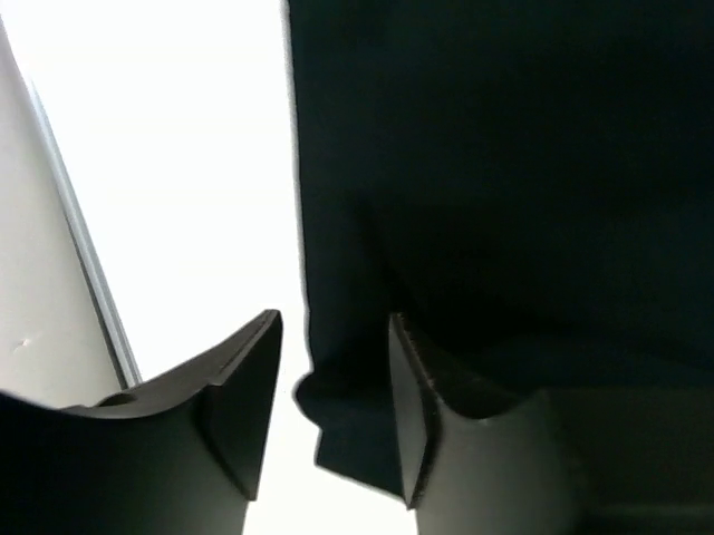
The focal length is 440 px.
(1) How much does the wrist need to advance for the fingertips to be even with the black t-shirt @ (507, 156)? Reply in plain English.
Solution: The black t-shirt: 28 mm.
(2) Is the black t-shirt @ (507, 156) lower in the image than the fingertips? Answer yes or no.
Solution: No.
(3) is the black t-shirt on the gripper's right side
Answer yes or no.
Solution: Yes
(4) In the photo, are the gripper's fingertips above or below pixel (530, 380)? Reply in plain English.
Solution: In the photo, the gripper's fingertips are above pixel (530, 380).
